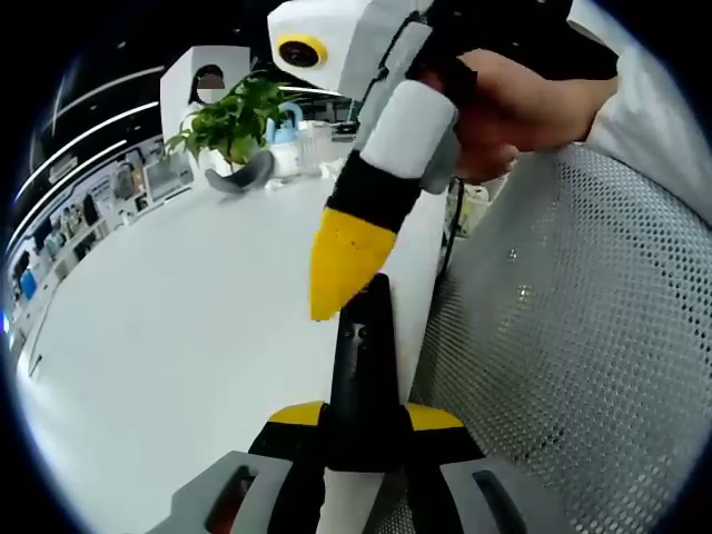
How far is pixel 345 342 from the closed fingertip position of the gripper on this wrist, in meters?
0.024

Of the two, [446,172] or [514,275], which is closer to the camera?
[446,172]

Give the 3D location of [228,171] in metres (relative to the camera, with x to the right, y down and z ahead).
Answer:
(-0.370, -0.303, 0.485)

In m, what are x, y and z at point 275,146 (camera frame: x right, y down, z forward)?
(-0.233, -0.349, 0.475)

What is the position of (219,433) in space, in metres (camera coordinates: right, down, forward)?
(-0.092, 0.090, 0.102)

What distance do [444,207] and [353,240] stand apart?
0.335m

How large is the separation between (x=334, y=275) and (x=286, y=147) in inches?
21.98

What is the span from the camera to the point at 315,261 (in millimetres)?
76

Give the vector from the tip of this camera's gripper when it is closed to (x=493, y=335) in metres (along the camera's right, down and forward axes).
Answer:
(0.079, -0.021, 0.004)

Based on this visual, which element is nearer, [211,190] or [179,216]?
[179,216]

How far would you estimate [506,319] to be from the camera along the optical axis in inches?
4.80

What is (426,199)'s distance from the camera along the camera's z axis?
0.385 meters

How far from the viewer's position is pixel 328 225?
69mm

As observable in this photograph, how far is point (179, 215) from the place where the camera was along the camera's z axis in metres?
0.417

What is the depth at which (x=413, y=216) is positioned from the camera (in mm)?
326

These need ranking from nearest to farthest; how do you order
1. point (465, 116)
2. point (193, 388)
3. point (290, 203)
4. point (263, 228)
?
point (465, 116), point (193, 388), point (263, 228), point (290, 203)

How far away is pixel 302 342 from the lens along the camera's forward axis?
0.161 metres

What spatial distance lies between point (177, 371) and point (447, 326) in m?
0.221

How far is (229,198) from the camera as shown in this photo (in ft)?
1.481

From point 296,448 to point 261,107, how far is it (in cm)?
63.2

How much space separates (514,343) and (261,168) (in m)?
0.597

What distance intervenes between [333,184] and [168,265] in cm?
35.6

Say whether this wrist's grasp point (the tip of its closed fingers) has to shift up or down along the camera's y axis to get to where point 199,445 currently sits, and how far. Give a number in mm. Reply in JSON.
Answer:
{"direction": "down", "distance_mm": 48}

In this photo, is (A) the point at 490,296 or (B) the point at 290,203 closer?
(A) the point at 490,296

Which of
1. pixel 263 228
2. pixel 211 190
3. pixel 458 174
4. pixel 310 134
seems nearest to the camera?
pixel 458 174

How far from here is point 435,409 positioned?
94 mm

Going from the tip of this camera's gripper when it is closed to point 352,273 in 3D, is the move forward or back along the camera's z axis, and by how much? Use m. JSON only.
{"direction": "back", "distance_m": 0.045}
